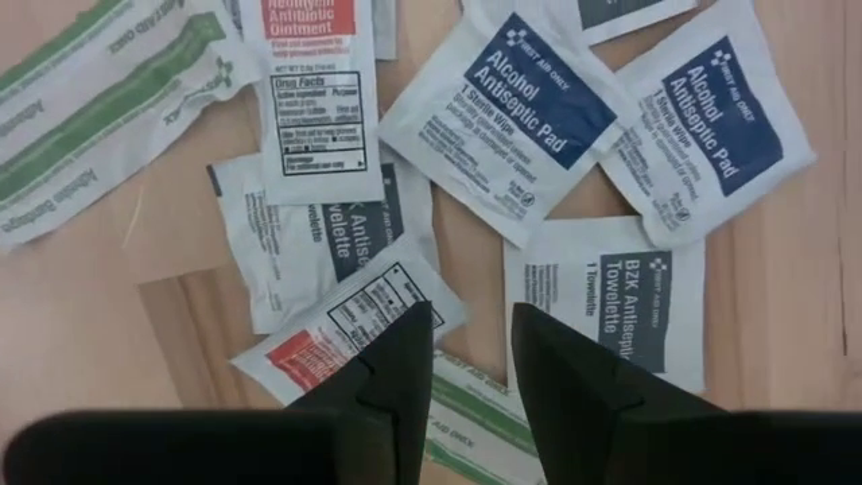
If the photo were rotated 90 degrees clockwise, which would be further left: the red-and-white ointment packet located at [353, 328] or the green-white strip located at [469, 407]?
the green-white strip
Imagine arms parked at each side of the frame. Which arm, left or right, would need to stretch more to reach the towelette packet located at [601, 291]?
left
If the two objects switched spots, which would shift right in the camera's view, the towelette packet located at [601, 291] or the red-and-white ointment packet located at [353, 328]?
the red-and-white ointment packet
